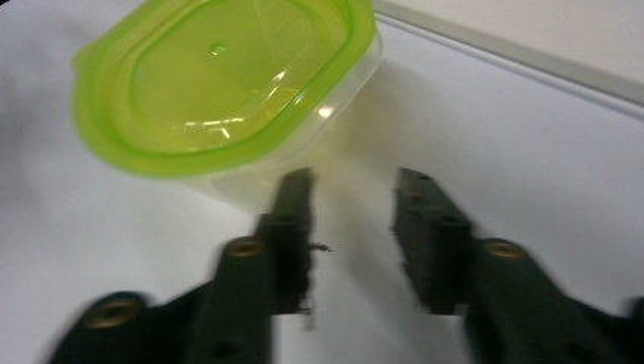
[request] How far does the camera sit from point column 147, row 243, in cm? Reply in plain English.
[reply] Looking through the camera, point column 147, row 243 is about 15.1 cm away.
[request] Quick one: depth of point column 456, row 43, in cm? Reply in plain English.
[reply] Looking through the camera, point column 456, row 43 is about 16.5 cm away.
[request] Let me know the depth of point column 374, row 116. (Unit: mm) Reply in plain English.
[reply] The distance between the lens and point column 374, row 116 is 158 mm.
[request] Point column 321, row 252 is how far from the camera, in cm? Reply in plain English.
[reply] The depth of point column 321, row 252 is 13.1 cm.
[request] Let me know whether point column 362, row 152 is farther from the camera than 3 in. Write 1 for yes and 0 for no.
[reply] 1
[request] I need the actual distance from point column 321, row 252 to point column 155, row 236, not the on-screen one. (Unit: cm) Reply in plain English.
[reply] As the crow flies, point column 321, row 252 to point column 155, row 236 is 7.9 cm.
